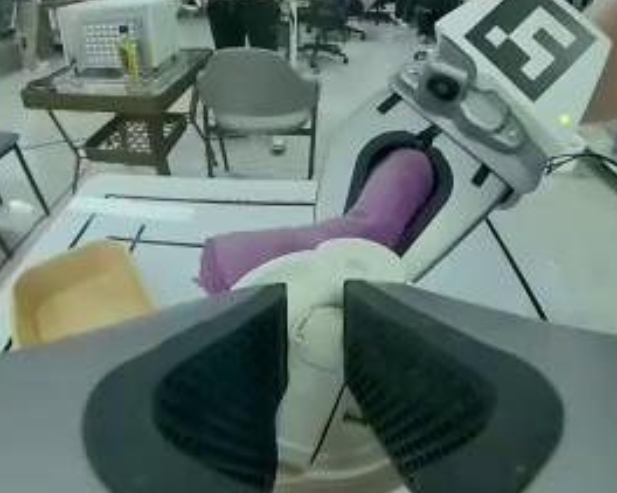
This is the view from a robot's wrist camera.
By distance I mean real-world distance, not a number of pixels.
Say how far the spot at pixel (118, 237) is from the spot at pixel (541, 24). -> Approx. 46.1 cm
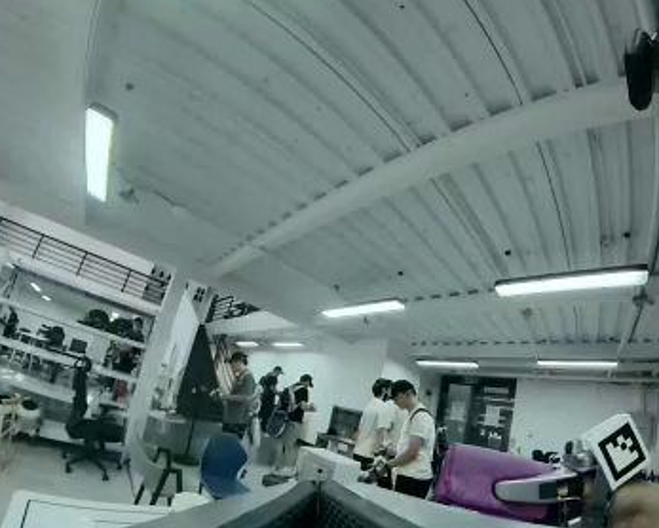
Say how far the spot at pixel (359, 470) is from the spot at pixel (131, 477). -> Approx. 256.8 cm
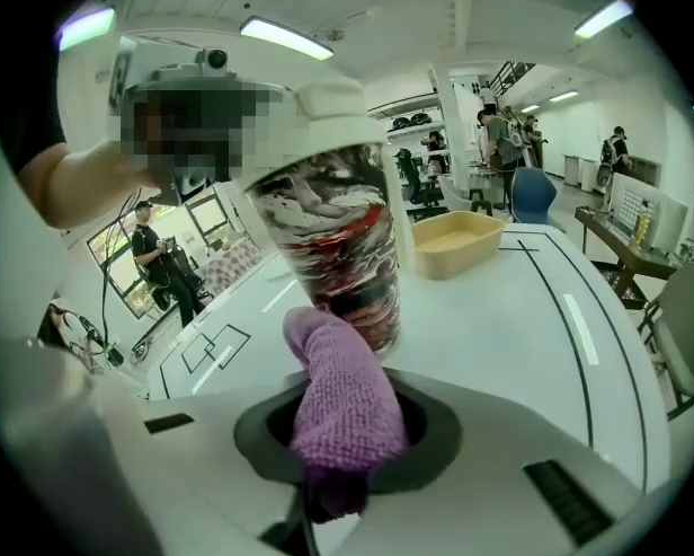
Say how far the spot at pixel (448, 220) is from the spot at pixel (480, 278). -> Approx. 14.9 cm
